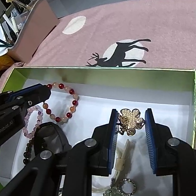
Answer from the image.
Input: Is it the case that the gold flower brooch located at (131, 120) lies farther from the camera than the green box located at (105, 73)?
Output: No.
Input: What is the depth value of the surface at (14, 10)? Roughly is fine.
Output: ~39 cm.
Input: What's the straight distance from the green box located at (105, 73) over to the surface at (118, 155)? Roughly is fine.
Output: ~9 cm.
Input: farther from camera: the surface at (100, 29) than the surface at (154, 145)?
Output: Yes.
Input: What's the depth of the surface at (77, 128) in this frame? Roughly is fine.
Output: ~21 cm.
